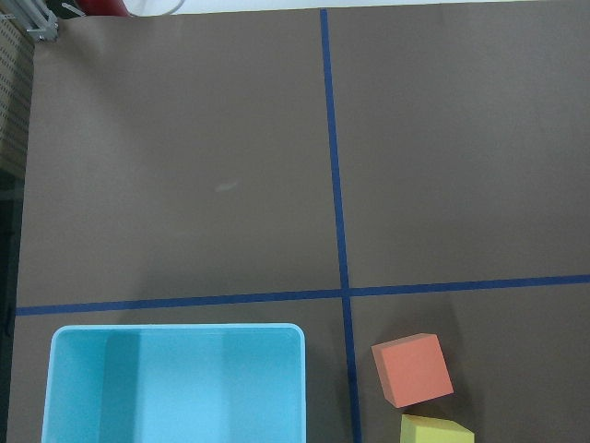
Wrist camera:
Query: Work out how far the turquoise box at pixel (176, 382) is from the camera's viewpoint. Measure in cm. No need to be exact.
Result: 50
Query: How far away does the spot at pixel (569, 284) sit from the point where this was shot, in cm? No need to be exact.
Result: 53
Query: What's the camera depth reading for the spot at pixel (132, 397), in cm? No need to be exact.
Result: 50
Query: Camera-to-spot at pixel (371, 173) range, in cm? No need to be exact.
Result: 56
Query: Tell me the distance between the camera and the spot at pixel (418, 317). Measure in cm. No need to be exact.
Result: 52
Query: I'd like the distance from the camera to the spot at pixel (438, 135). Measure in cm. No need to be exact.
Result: 57
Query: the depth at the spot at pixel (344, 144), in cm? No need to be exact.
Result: 57
